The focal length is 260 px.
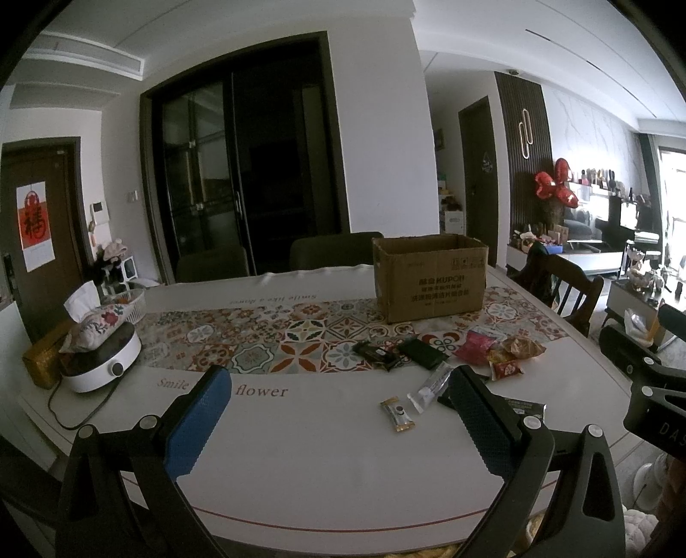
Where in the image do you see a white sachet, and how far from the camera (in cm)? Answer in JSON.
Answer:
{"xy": [430, 387], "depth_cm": 33.5}

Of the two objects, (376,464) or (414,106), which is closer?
(376,464)

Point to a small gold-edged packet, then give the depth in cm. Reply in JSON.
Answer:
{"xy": [398, 413], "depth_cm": 31.0}

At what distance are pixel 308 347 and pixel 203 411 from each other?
1.392 feet

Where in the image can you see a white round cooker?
(101,365)

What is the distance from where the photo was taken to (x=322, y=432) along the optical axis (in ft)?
1.00

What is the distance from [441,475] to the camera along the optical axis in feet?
0.72

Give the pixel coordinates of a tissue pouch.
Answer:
(97,320)

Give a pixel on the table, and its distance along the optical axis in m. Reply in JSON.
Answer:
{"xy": [300, 451], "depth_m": 0.278}

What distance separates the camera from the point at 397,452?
0.862 ft

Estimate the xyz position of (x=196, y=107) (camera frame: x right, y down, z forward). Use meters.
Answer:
(-1.068, -1.374, 1.388)

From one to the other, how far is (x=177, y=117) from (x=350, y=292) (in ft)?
6.48

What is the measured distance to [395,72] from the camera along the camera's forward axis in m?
1.22

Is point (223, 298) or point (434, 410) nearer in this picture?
point (434, 410)

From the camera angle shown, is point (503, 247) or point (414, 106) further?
point (503, 247)

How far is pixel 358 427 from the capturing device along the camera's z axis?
1.010 feet

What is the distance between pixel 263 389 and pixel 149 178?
6.676ft

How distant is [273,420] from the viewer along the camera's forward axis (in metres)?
0.33

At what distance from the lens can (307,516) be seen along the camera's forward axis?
0.20 metres

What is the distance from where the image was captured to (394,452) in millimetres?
263

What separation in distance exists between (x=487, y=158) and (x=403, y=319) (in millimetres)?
3035

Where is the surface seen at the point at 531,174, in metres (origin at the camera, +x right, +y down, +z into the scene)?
(2.002, -1.222, 2.020)
